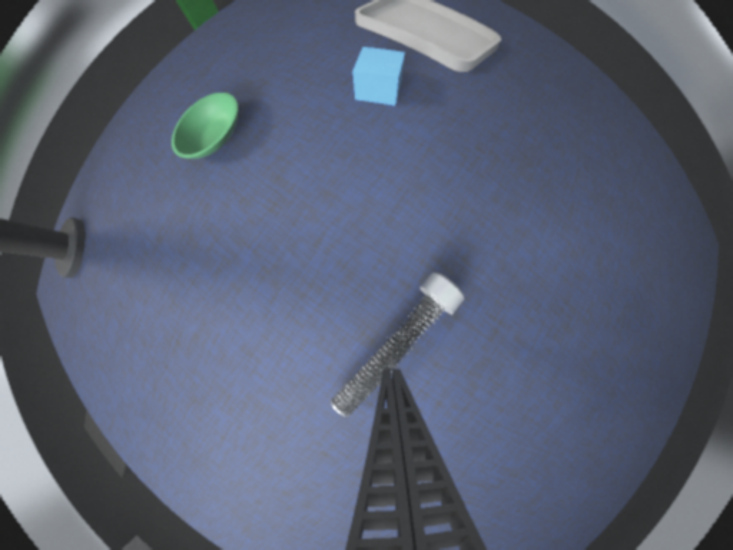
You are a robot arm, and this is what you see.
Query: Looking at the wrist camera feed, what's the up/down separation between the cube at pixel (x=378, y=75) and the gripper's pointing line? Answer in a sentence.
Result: That's 19.2 cm up, gripper frame.
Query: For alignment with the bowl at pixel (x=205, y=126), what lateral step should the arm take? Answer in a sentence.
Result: It comes to 18.8 cm to the left.
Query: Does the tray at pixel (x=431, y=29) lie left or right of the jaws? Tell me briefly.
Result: Right!
